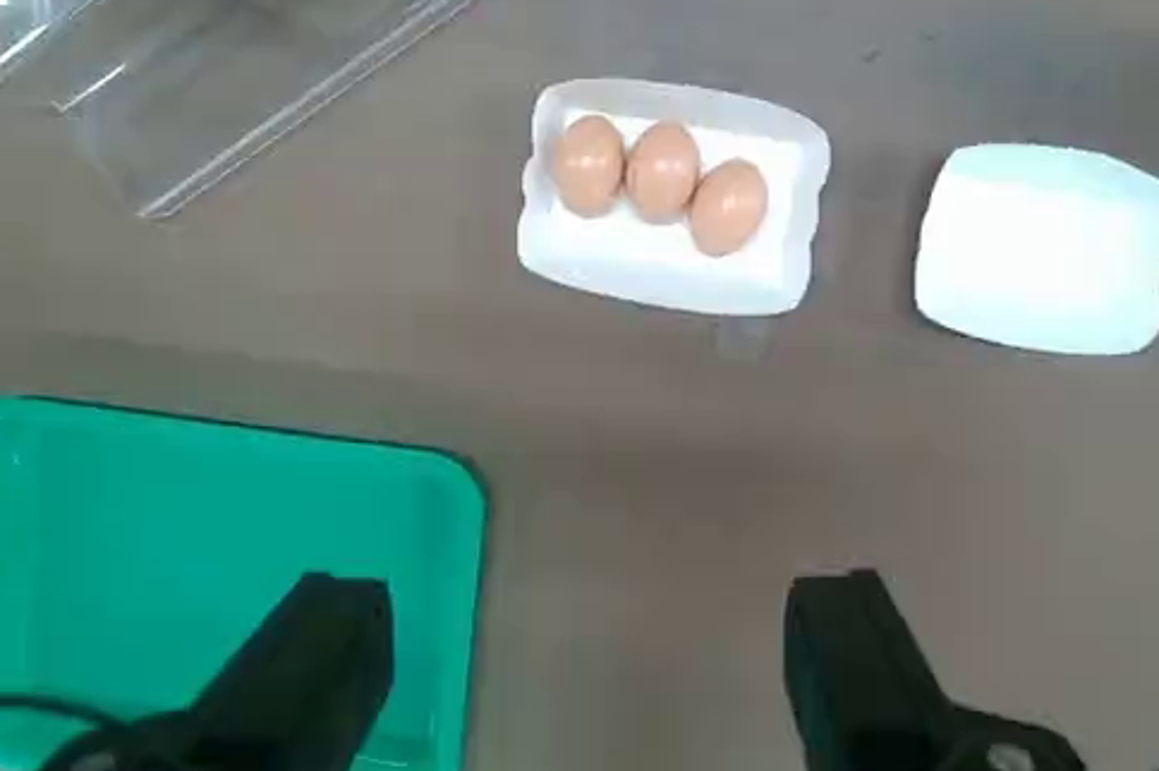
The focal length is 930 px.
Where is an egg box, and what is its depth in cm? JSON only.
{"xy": [616, 255], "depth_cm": 56.0}
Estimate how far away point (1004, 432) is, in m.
0.589
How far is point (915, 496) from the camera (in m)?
0.597
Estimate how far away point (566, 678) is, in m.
0.626
